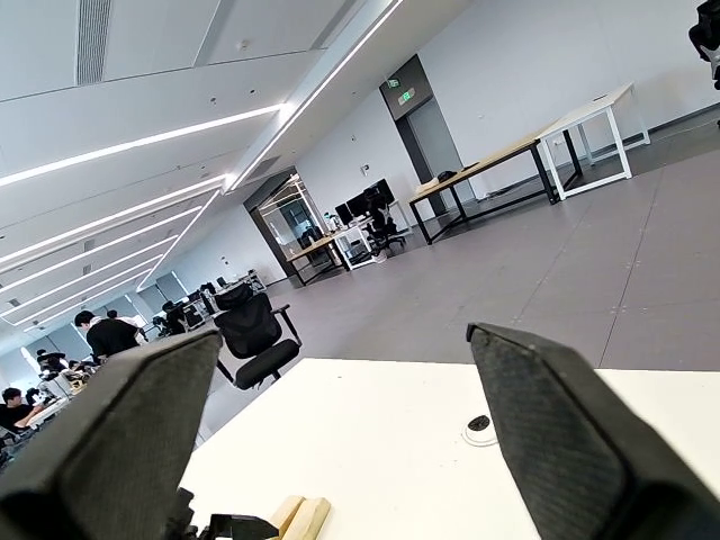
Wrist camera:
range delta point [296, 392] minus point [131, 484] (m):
0.781
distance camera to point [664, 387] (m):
0.357
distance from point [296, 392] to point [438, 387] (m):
0.406
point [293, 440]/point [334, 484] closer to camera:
point [334, 484]
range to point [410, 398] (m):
0.575
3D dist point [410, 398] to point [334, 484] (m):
0.177
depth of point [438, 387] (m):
0.563
